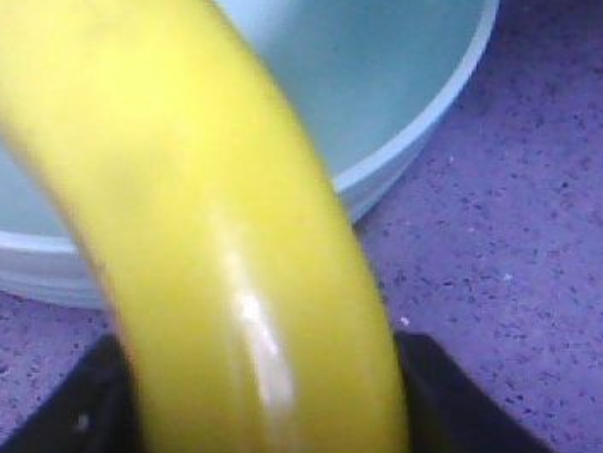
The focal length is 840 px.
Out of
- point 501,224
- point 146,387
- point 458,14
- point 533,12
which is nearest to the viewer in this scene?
point 146,387

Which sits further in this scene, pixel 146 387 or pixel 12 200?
pixel 12 200

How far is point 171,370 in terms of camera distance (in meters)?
0.095

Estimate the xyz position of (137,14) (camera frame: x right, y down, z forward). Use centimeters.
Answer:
(-2.0, -2.6, 10.3)

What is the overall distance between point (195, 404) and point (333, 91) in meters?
0.209

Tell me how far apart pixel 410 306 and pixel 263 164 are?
0.606 feet

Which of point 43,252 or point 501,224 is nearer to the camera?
point 43,252

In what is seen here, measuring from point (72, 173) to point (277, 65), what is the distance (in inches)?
8.66

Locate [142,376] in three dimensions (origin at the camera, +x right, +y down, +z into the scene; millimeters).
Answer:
(-18, 17, 98)

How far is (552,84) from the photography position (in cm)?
33.5

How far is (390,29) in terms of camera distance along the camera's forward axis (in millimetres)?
272

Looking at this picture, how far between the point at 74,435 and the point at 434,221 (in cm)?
22.3

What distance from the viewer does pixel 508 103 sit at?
32.8 cm

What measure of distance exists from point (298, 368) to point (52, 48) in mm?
49

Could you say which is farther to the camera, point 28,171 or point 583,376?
point 583,376

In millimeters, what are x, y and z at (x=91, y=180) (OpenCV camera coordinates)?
(-25, -6, 100)

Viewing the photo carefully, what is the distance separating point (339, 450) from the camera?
0.083 meters

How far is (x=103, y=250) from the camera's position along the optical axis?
3.91 inches

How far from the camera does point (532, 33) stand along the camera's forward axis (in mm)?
350

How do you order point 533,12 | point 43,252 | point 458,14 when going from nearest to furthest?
point 43,252 < point 458,14 < point 533,12

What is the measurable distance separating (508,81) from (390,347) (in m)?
0.254

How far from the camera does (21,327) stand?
10.27 inches

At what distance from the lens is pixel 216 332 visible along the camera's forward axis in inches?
3.68
